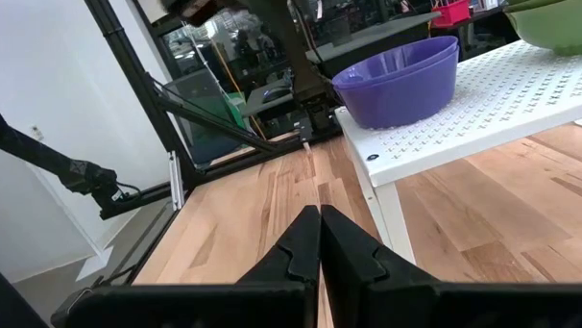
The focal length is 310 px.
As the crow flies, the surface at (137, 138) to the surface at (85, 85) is 0.65 meters.
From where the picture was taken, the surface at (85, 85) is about 2.82 meters away.
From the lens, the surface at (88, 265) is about 2.79 meters away.
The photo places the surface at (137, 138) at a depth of 3.15 meters.
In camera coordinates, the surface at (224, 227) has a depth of 0.55 meters.
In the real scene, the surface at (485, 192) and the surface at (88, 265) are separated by 3.29 meters, point to point.
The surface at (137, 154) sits 3.14 meters from the camera.
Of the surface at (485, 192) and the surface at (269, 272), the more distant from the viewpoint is the surface at (485, 192).
